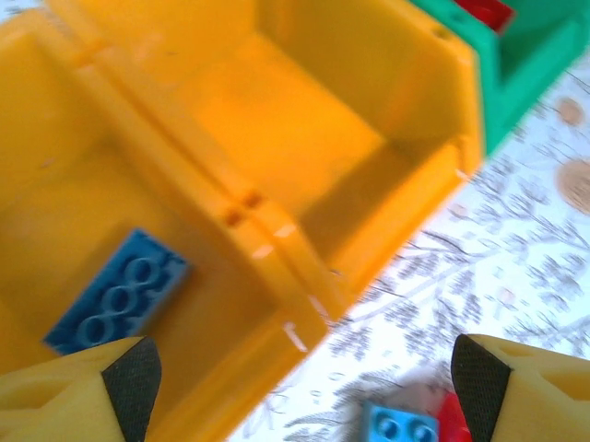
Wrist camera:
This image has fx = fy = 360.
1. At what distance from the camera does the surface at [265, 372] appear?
0.15 m.
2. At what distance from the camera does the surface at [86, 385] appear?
0.07 m.
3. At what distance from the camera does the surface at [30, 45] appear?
0.14 m.
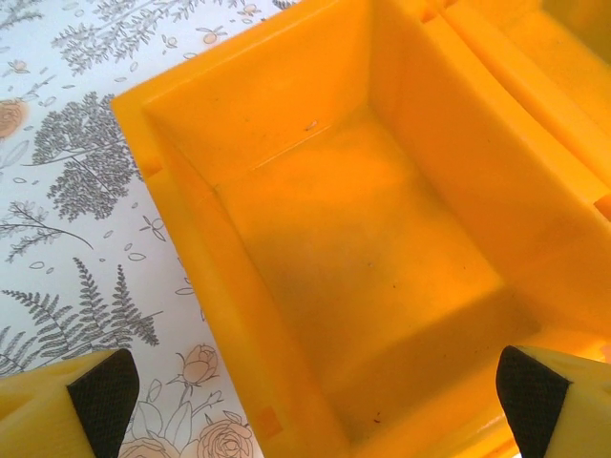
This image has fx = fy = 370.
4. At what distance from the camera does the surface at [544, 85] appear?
0.12 m.
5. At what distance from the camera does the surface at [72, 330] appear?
0.19 m.
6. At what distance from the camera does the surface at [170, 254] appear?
0.20 m.
